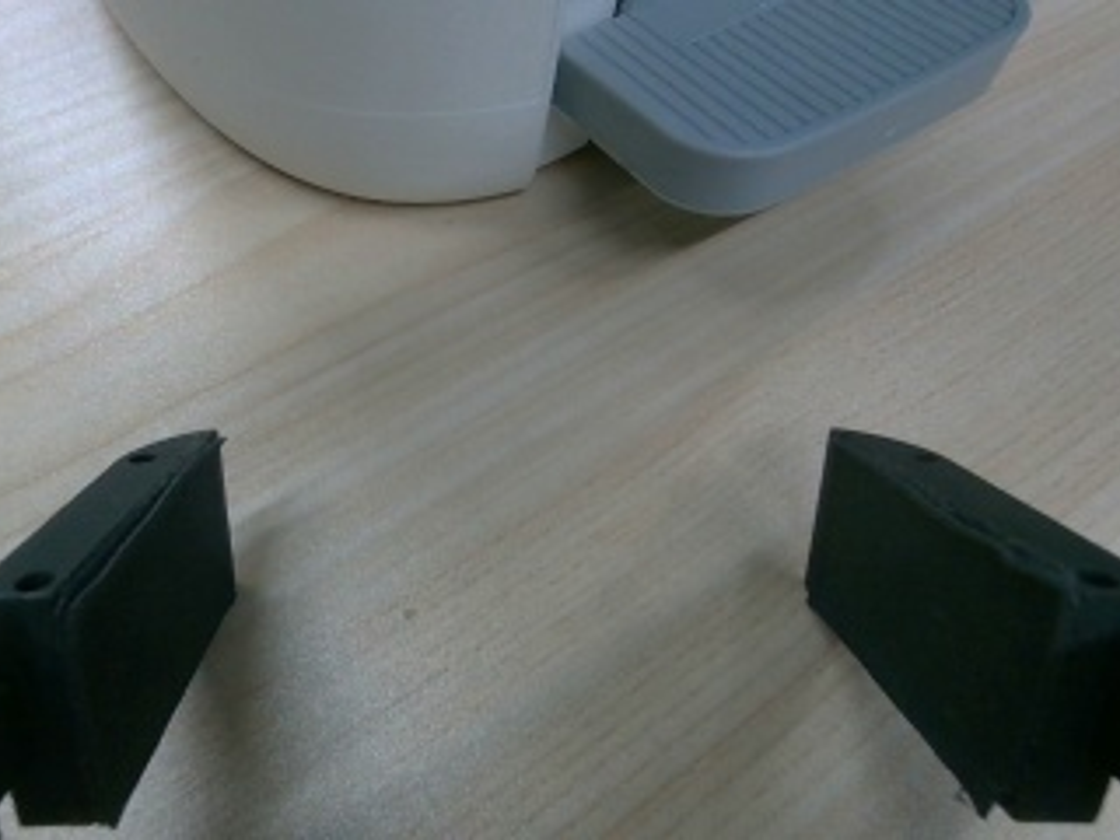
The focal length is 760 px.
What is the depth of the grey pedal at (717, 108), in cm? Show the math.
Physical span ≈ 6.2 cm
Opposite edges: (558, 108), (957, 108)
Span in the image = 957 - 558 = 399 px
Depth = focal length × physical span / span in the image = 760 × 6.2 / 399 = 11.8 cm
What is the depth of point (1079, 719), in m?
0.062
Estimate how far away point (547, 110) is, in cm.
12.9
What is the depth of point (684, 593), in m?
0.107
